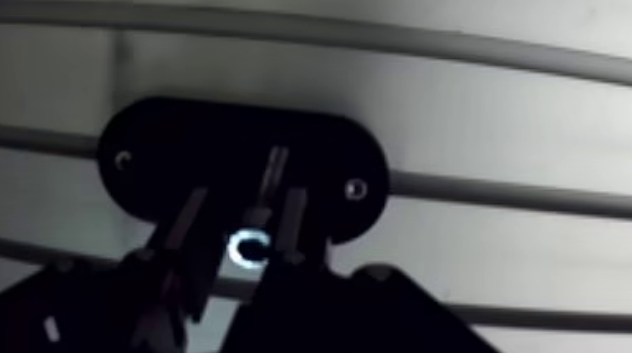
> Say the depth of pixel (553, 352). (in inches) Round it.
9 inches
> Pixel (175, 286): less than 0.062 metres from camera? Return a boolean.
false
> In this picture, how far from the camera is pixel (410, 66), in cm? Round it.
21 centimetres
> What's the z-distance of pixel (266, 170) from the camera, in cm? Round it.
20 centimetres
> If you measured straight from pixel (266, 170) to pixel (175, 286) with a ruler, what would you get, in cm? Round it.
7 centimetres
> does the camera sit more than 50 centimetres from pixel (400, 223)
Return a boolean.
false
